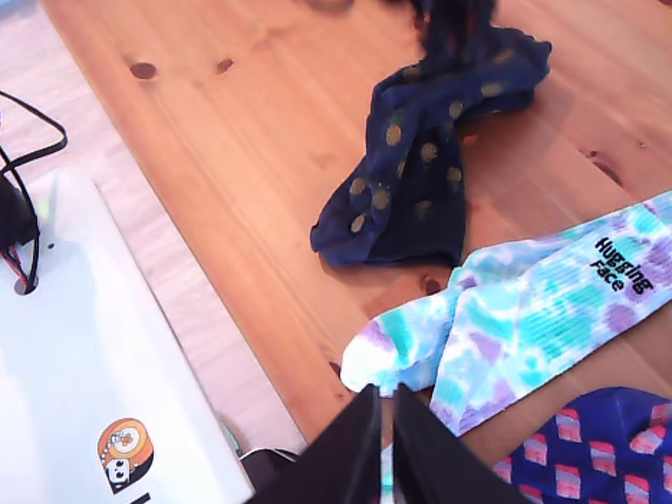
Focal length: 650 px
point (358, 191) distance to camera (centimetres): 50.4
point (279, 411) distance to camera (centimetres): 49.3
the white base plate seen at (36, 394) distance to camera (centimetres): 48.3
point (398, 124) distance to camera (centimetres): 49.7
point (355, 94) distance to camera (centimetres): 62.1
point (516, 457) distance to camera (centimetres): 41.2
